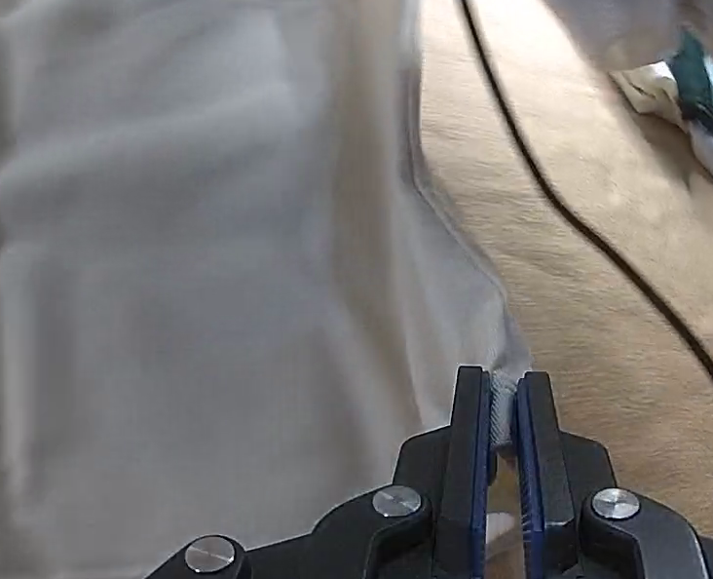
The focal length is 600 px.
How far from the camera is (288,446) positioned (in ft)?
0.504

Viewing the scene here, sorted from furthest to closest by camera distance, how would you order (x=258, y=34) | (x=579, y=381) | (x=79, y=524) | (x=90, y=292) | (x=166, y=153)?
(x=258, y=34), (x=579, y=381), (x=166, y=153), (x=90, y=292), (x=79, y=524)

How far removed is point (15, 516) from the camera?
116 mm

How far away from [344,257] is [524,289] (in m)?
0.075

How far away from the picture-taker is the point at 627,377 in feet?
0.725

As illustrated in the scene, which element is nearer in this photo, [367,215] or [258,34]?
[367,215]

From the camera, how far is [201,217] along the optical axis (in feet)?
0.581

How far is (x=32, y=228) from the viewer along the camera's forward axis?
0.498ft

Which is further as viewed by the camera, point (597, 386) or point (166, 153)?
point (597, 386)

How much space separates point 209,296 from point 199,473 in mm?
50

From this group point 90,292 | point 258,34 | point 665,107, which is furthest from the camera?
point 665,107

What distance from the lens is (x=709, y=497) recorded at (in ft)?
0.666

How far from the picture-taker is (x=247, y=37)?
0.227 metres

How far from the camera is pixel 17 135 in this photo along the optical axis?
0.162m

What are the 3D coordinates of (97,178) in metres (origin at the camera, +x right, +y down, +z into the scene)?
(-0.080, -0.031, 0.168)

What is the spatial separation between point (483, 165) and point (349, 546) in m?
0.209

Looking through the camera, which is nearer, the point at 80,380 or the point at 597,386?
the point at 80,380

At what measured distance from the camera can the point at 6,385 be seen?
0.426 ft

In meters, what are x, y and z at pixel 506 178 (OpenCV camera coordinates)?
(0.066, -0.049, 0.255)

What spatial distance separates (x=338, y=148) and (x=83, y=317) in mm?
110

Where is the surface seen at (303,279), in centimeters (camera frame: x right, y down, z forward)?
(-1.6, -0.3, 18.2)

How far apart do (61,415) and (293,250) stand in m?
0.087

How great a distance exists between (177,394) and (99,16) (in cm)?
14.8
